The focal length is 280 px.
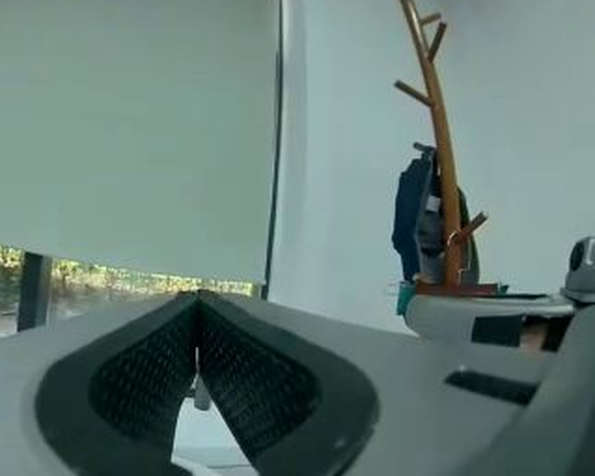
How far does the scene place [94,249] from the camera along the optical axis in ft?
2.682

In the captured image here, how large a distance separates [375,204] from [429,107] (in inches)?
20.42

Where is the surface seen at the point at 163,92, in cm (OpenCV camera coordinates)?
(-48.0, -53.9, 87.3)

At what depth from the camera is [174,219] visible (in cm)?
93.8

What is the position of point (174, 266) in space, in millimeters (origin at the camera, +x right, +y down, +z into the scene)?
(-419, 115, 952)

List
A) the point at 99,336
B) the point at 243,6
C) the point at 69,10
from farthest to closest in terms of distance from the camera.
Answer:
the point at 243,6 → the point at 69,10 → the point at 99,336

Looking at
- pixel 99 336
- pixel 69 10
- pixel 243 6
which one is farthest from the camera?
pixel 243 6

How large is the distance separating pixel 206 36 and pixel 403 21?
0.988 m

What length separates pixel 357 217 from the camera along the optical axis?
105.1 cm

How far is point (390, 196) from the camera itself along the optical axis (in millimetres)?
1119

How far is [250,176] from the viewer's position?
3.482 feet

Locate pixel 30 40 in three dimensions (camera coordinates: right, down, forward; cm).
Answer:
(-101.7, -75.3, 58.0)

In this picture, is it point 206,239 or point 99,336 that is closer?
point 99,336

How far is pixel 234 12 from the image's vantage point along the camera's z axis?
3.200 ft

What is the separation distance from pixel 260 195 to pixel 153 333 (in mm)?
1030

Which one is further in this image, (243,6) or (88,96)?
(243,6)

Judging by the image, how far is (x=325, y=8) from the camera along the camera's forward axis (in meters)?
0.982

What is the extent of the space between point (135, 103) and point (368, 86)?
927 millimetres

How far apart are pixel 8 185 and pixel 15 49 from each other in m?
0.598

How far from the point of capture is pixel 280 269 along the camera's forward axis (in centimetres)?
105.0

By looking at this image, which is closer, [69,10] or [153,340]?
[153,340]

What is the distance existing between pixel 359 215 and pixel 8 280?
4.549 feet

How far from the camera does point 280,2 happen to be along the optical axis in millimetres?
1068
